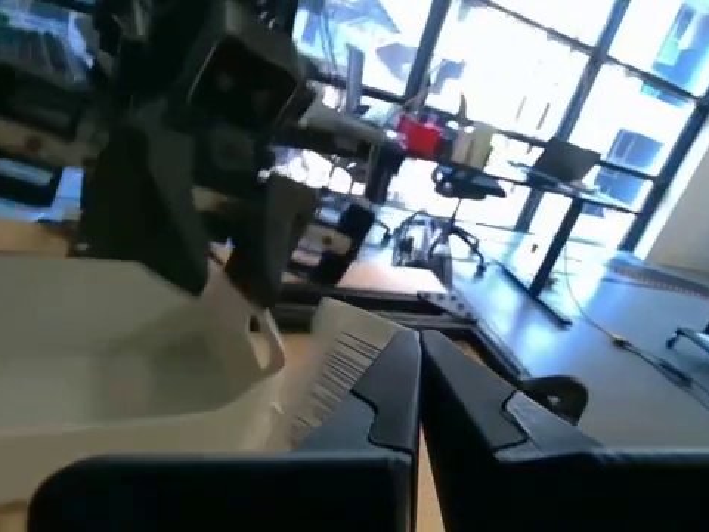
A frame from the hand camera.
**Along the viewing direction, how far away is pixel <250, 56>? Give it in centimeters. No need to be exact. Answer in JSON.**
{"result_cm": 22}

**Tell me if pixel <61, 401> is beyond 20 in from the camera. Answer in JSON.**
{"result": false}

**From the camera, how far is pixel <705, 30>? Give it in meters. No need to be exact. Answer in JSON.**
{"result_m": 3.94}

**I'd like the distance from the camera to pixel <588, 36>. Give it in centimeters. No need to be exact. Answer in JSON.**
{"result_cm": 376}

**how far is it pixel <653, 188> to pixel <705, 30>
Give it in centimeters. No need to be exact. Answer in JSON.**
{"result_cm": 139}

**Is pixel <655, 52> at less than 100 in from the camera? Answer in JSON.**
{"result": false}

